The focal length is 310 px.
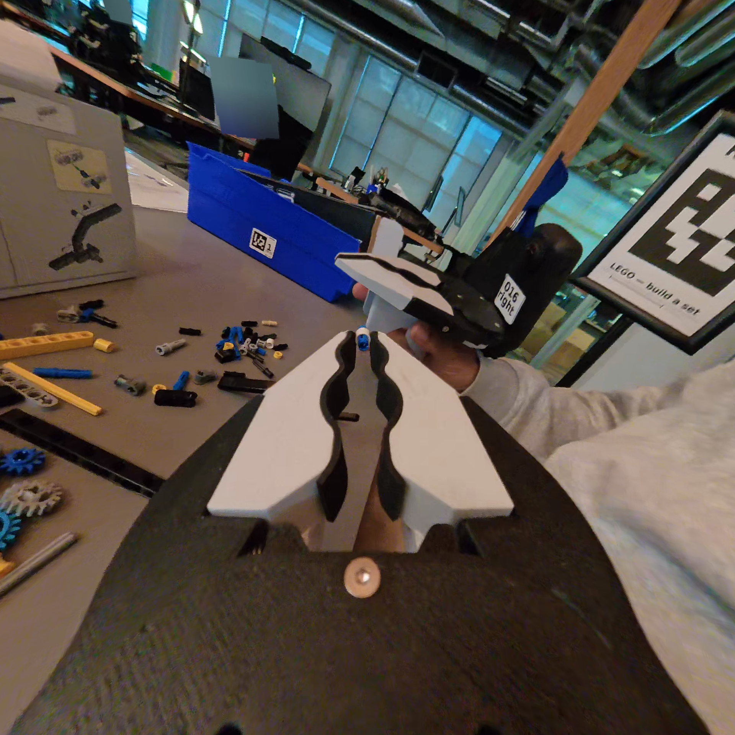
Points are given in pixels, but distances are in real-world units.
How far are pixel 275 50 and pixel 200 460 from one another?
702.9 centimetres

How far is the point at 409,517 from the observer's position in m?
0.07

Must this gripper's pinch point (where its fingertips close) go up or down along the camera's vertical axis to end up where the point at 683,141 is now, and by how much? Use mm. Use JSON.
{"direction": "up", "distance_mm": 2129}

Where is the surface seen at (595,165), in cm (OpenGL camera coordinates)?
(323.4, 285.5, -436.8)

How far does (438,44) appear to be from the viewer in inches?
154.52

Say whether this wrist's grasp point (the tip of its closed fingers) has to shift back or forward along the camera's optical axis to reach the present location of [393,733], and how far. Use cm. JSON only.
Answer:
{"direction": "back", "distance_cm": 11.6}

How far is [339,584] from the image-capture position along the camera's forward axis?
0.05m

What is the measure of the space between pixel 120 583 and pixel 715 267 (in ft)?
2.63

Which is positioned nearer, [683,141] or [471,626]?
[471,626]

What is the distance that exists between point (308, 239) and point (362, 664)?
463mm

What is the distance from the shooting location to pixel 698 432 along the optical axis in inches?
7.84

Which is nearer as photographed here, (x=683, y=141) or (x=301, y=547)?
(x=301, y=547)

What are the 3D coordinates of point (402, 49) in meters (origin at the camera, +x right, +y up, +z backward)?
(0.519, 4.662, -4.522)

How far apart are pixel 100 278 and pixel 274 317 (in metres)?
0.15

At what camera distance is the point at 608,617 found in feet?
0.16

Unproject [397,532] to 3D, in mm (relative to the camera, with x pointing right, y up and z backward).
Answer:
(20, -109, -204)

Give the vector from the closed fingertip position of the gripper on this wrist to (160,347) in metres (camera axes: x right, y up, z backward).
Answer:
(-0.153, 0.001, -0.075)

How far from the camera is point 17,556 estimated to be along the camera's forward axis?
117 mm

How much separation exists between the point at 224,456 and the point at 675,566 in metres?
0.21

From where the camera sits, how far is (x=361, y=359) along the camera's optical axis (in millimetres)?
374

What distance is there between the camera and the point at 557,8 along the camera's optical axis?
2.75 metres

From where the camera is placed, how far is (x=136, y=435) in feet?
0.57

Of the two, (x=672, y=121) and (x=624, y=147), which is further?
(x=624, y=147)

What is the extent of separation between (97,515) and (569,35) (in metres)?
4.83

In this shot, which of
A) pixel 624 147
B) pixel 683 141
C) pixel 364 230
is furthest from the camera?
pixel 624 147

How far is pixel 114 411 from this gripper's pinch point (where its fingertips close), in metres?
0.15

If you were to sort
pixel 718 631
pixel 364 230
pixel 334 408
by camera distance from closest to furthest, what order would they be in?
pixel 334 408, pixel 718 631, pixel 364 230
